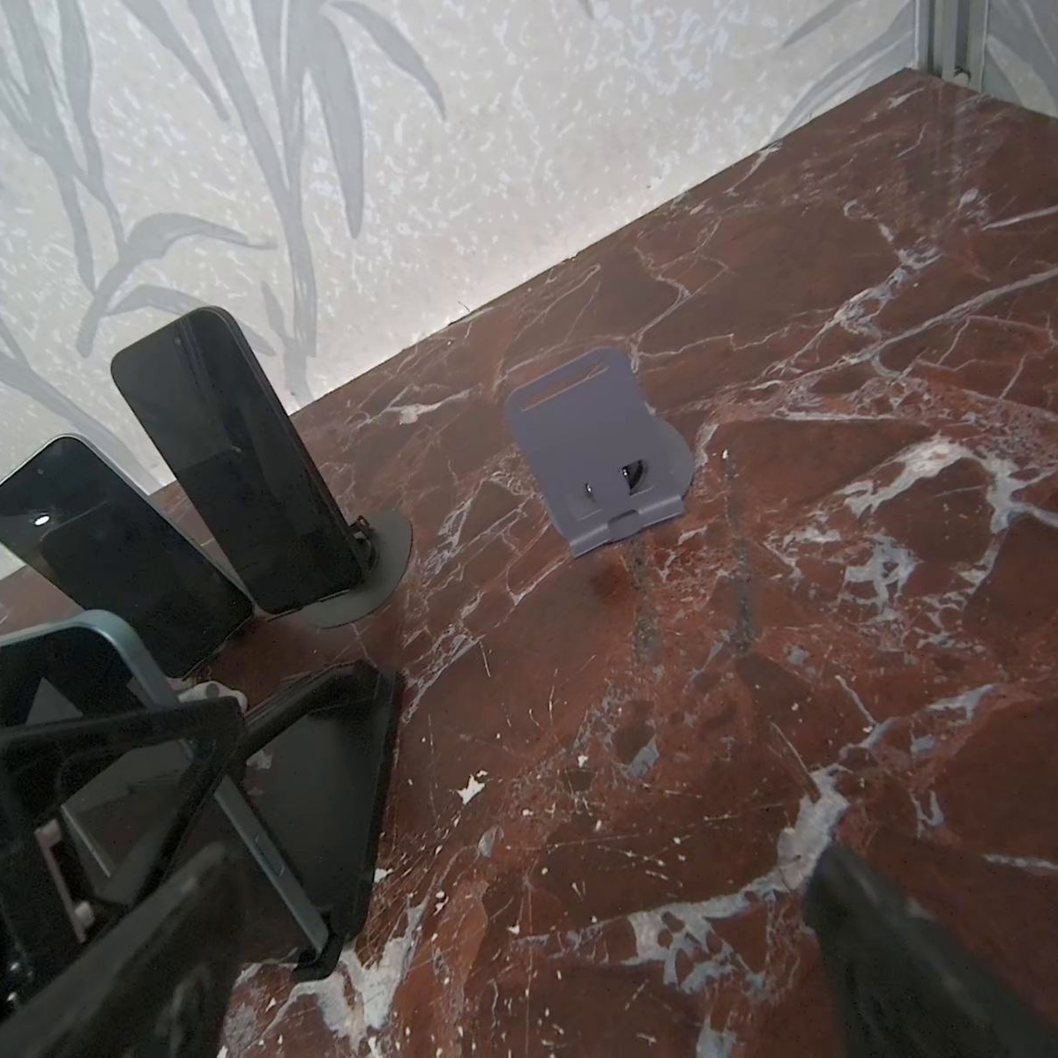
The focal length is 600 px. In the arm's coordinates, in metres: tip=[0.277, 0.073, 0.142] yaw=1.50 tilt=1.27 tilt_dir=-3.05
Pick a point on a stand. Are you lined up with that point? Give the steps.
Stand: pixel (335, 778)
Where the gripper would land if lowered straight down: (713, 1000)
Gap right in the picture ≈ -0.159 m
Gap up in the picture ≈ 0.090 m
Picture right, in the arm's axes = (cos(yaw), sin(yaw)) = (cos(1.50), sin(1.50)) = (0.071, 0.997)
Picture up, in the arm's axes = (-sin(yaw), cos(yaw)) = (-0.997, 0.071)
Move = gap right × picture right + gap up × picture up = -0.159 × (0.071, 0.997) + 0.090 × (-0.997, 0.071) = (-0.101, -0.152) m
Goal = tip + move = (0.277, 0.073) + (-0.101, -0.152) = (0.176, -0.079) m
Distance to move = √((-0.101)² + (-0.152)²) = 0.182 m
Lined up (within 0.02 m)? 0.182 ≥ 0.02, so no
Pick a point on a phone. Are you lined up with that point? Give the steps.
Phone: pixel (123, 659)
Where the gripper would land if lowered straight down: (713, 1000)
Gap right in the picture ≈ -0.127 m
Gap up in the picture ≈ 0.069 m
Picture right, in the arm's axes = (cos(yaw), sin(yaw)) = (cos(1.50), sin(1.50)) = (0.071, 0.997)
Picture up, in the arm's axes = (-sin(yaw), cos(yaw)) = (-0.997, 0.071)
Move = gap right × picture right + gap up × picture up = -0.127 × (0.071, 0.997) + 0.069 × (-0.997, 0.071) = (-0.078, -0.122) m
Goal = tip + move = (0.277, 0.073) + (-0.078, -0.122) = (0.199, -0.049) m
Distance to move = √((-0.078)² + (-0.122)²) = 0.145 m
Lined up (within 0.02 m)? 0.145 ≥ 0.02, so no
